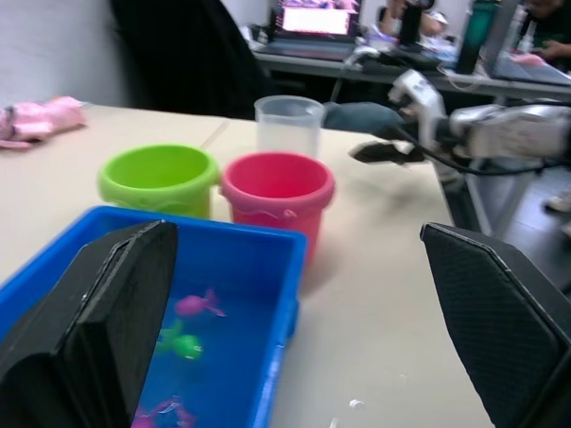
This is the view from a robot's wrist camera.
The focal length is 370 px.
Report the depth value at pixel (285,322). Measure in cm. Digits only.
23.7

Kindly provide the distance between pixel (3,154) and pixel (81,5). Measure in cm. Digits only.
41.2

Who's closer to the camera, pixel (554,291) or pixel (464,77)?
pixel (554,291)

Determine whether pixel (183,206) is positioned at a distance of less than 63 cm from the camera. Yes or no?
Yes

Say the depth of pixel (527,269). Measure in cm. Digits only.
6.8

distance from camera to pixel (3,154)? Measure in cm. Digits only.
64.2

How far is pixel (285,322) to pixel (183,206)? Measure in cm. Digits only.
18.0

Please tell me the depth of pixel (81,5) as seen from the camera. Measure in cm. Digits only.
82.7

